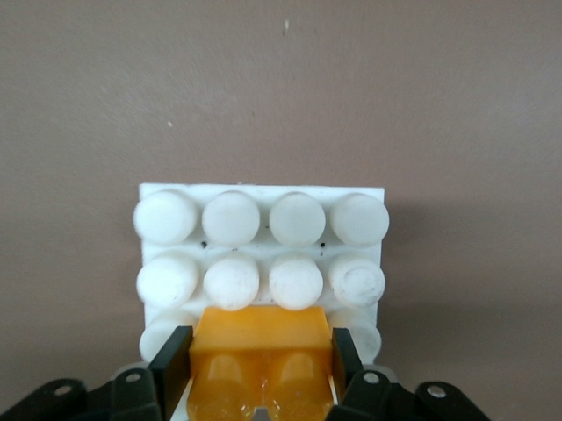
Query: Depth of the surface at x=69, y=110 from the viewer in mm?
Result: 171 mm.
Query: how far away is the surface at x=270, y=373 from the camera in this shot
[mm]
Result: 140 mm.
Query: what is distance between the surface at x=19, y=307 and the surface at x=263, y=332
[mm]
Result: 137 mm.
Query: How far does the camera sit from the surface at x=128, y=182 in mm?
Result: 178 mm.
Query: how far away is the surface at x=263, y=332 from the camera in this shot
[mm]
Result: 153 mm.
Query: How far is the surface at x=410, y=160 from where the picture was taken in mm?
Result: 186 mm.
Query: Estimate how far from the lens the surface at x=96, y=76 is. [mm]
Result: 169 mm.
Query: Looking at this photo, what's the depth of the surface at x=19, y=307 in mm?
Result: 182 mm.
